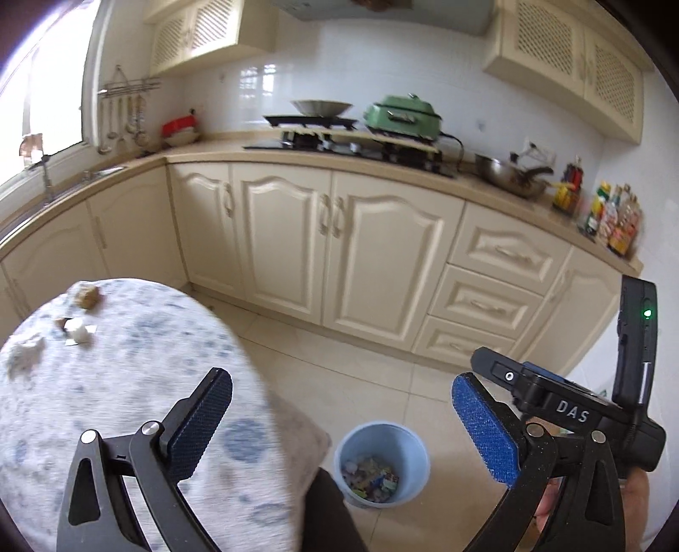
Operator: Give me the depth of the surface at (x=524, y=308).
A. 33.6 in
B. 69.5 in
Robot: A
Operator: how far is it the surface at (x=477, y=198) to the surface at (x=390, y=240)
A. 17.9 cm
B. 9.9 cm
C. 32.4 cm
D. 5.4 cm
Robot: C
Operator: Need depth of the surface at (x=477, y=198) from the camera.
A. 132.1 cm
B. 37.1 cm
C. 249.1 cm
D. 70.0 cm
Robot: D
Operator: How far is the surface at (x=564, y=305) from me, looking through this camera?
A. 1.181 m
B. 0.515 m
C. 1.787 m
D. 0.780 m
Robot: D
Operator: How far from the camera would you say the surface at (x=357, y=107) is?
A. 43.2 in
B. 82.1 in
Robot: A
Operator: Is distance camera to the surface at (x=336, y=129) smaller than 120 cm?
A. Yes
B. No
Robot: A
